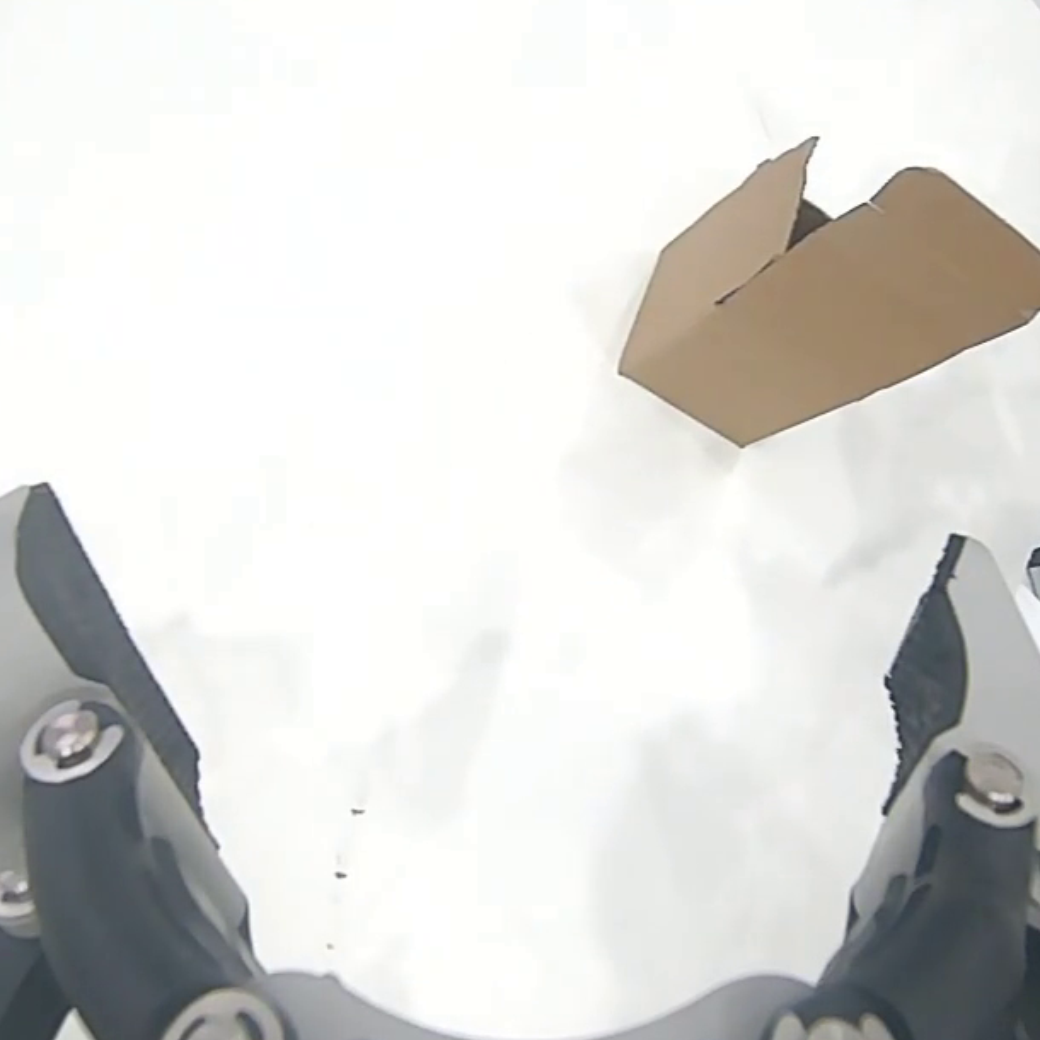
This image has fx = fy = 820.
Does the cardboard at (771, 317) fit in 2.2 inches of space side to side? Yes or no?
no

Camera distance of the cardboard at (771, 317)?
Around 0.330 metres.

